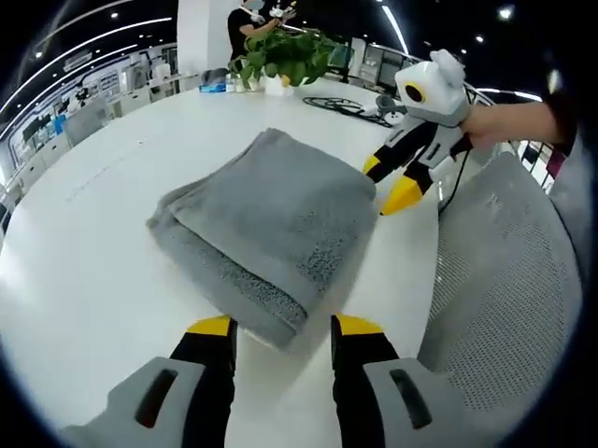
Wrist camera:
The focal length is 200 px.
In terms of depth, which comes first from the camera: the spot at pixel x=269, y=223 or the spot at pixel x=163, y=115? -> the spot at pixel x=269, y=223
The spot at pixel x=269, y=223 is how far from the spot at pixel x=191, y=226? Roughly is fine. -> 6 centimetres
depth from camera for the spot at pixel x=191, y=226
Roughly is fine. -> 13 centimetres
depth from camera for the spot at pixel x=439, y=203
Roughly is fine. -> 27 centimetres
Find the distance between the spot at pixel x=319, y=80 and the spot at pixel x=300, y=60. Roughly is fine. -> 92 centimetres
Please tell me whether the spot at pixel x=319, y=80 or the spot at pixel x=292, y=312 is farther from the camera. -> the spot at pixel x=319, y=80
